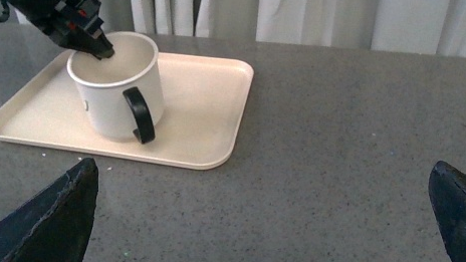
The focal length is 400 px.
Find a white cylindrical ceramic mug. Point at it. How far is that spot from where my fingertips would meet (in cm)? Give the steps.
Where the fingertips would meet: at (262, 171), depth ≈ 10.0 cm
White cylindrical ceramic mug: at (121, 86), depth ≈ 41.6 cm
Ahead = object depth − fingertip depth = 41.6 − 10.0 = 31.6 cm
Right of the fingertips ≈ -12.3 cm
Down from the fingertips ≈ -1.8 cm
Straight-line distance = √(ahead² + right² + down²) = √(31.6² + (-12.3)² + (-1.8)²) = 34.0 cm
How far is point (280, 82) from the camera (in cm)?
58.9
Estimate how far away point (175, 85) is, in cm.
57.6
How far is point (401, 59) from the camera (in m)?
0.648
